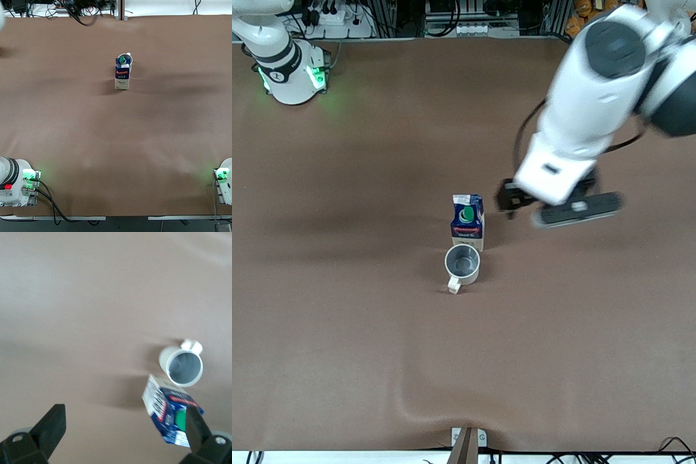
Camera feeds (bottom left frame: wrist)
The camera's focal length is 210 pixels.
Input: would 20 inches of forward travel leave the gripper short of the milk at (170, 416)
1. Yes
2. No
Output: 2. No
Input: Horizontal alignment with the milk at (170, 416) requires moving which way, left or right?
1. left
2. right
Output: 2. right
